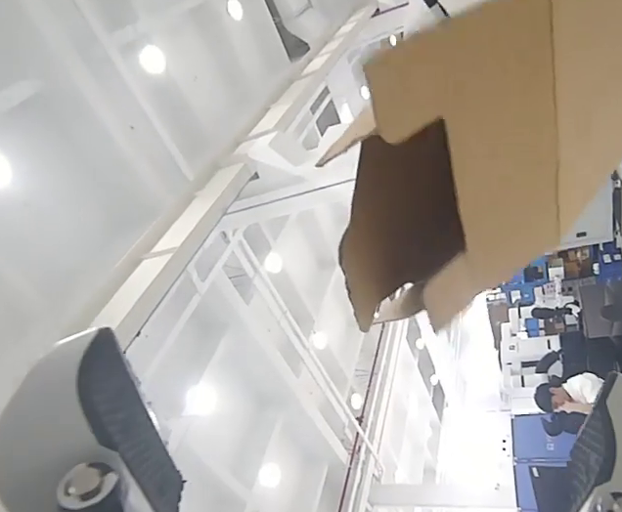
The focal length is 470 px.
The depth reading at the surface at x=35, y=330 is 5.15 m.
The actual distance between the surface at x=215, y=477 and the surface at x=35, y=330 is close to 2.63 m.
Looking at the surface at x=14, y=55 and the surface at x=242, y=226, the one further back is the surface at x=242, y=226.
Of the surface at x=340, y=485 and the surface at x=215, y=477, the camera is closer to the surface at x=215, y=477.
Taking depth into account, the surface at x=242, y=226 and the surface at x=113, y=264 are 1.93 m apart.
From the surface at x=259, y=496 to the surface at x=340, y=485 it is 1.53 m.
